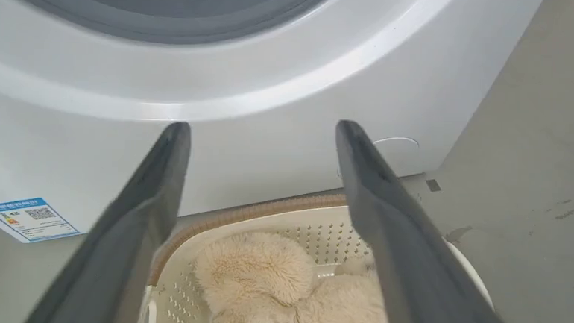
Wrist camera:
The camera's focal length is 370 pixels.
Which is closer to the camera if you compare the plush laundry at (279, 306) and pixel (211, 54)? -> Pixel (211, 54) is closer to the camera.
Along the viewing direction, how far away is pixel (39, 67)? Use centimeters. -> Estimated at 29.0 centimeters.
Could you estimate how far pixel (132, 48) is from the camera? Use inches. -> The depth is 11.6 inches.
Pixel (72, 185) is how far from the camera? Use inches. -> Estimated at 16.0 inches.
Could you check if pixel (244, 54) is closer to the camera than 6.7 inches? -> no
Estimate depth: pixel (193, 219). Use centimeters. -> I'd say 53.4 centimeters.
